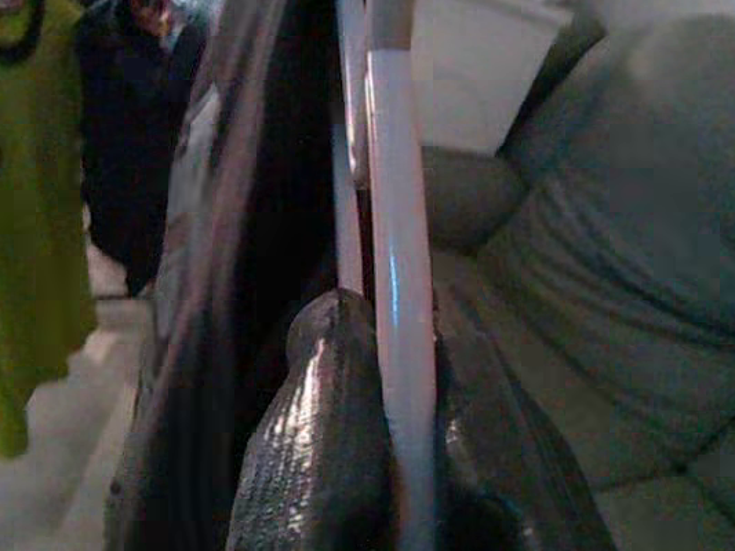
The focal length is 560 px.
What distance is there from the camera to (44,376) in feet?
2.688

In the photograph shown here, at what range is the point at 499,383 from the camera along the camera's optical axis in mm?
67

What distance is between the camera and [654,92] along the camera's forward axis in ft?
2.825

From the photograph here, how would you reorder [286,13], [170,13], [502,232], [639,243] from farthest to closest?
[502,232] > [639,243] > [170,13] > [286,13]

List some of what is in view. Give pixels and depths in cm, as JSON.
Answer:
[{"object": "white bar", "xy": [397, 402], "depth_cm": 6.6}]

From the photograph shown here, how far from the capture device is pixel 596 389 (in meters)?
0.806

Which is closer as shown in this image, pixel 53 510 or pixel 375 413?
pixel 375 413

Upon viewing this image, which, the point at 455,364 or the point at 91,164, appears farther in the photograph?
the point at 91,164

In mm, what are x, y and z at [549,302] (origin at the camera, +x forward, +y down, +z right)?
(870, 42, 281)

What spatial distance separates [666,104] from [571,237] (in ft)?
0.788

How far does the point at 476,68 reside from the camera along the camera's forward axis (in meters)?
0.965

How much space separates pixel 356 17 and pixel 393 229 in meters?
0.045

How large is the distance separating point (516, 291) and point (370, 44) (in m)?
0.872

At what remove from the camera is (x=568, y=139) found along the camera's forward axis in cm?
98.5

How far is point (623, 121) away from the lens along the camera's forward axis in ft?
2.892

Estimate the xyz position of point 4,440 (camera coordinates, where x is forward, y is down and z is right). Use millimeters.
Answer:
(732, 227, -499)

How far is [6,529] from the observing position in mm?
802
